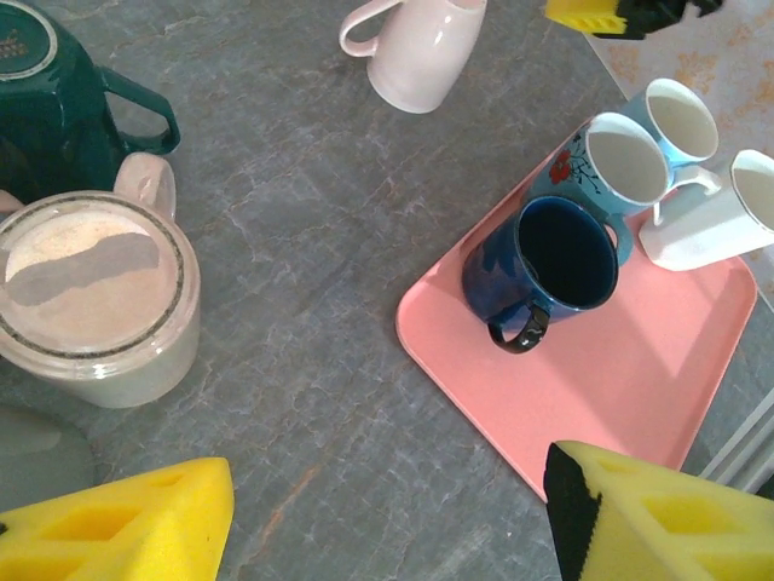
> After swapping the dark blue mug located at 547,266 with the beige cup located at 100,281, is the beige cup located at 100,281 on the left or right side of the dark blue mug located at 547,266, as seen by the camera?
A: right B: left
A
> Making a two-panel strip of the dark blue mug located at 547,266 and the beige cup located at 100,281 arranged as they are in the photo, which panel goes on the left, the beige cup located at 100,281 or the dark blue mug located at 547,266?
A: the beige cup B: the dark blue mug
A
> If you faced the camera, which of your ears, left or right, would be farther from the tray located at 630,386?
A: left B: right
B
